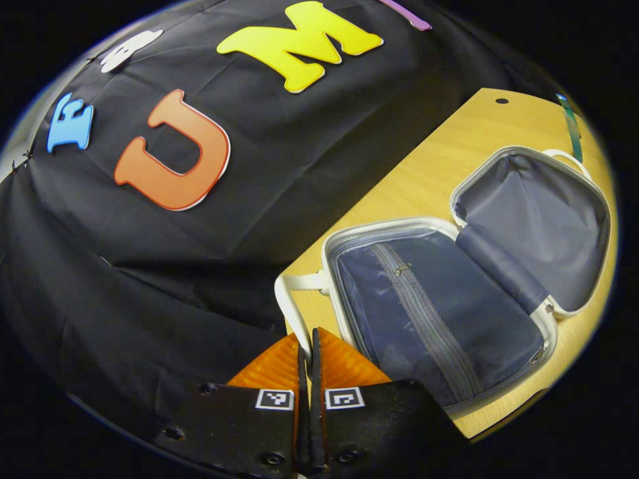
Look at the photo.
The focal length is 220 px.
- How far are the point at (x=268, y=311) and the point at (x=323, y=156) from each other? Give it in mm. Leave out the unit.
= 563
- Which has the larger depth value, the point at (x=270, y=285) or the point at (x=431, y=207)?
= point at (x=270, y=285)
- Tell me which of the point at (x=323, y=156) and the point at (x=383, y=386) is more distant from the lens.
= point at (x=323, y=156)
